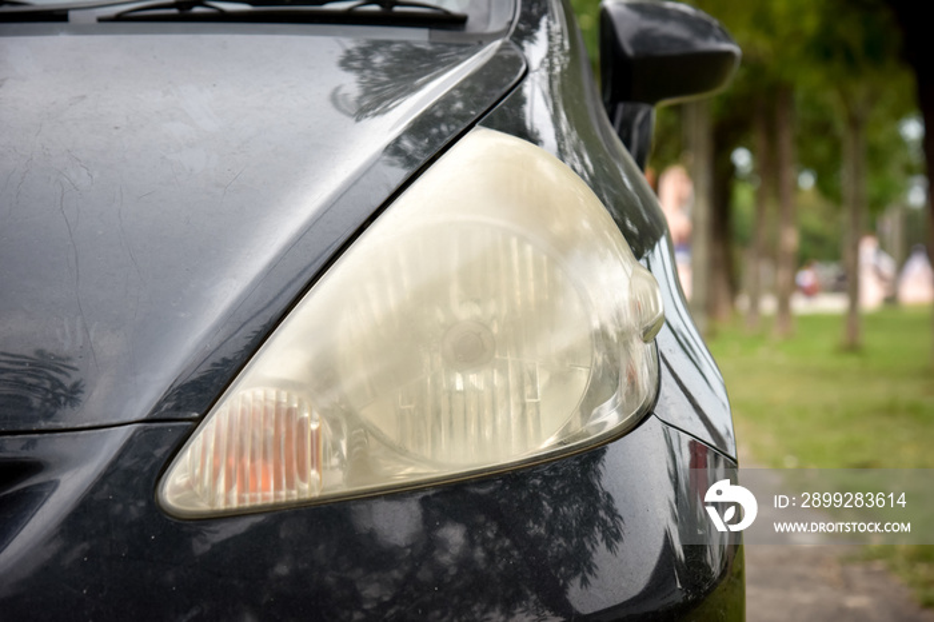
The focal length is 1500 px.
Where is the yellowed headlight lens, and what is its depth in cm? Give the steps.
Pixel: (440, 346)
Edges: (164, 502), (625, 242)
Apparent size = sqrt((625 - 164)**2 + (502 - 242)**2) = 529 px
True size ~ 44.0 cm
Depth = focal length * true size / apparent size = 1500 * 44.0 / 529 = 124.8 cm
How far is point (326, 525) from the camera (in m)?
1.23
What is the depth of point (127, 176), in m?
1.28
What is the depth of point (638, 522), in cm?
124.1
